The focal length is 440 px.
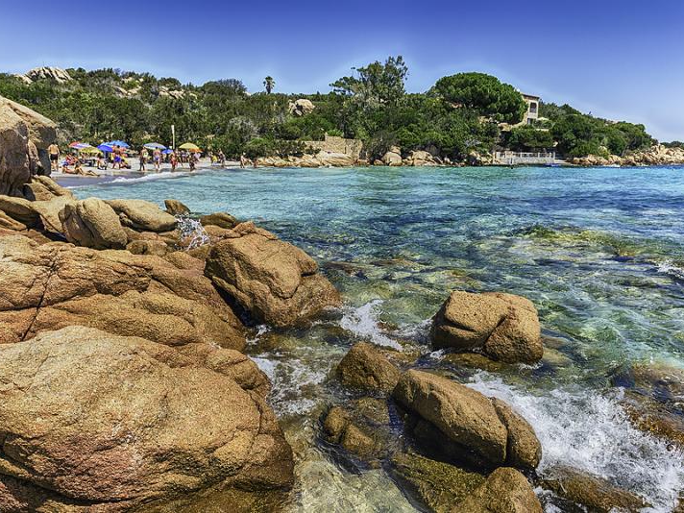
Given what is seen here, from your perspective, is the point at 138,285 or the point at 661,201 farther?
the point at 661,201

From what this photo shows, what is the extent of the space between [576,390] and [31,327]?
7.14 meters

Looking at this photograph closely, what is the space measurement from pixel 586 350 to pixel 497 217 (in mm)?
15032

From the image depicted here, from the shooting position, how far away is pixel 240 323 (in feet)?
26.3

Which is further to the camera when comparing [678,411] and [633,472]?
[678,411]

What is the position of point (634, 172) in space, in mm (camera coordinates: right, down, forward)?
(47999, -13795, 70495)

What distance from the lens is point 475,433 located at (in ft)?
14.6

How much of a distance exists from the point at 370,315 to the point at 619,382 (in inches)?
169

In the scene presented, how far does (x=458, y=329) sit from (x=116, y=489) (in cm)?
505

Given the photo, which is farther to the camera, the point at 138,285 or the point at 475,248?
the point at 475,248

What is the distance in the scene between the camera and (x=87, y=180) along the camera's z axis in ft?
108

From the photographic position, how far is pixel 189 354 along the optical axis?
222 inches

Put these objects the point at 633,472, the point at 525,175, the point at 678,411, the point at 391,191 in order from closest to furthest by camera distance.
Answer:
the point at 633,472, the point at 678,411, the point at 391,191, the point at 525,175

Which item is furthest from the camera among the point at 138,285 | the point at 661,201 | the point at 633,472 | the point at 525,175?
the point at 525,175

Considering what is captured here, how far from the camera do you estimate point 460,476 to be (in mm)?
4446

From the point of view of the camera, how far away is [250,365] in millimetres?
5771

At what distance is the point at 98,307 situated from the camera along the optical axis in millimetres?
6065

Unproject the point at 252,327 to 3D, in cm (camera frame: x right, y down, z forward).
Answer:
(-163, 128, 807)

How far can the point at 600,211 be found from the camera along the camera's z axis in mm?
22982

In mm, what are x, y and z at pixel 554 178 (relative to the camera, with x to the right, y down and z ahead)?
(26738, -9837, 54346)

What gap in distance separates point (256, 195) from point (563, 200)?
21085 mm

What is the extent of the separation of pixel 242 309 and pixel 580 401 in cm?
566

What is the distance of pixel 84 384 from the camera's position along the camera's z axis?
3.78 m
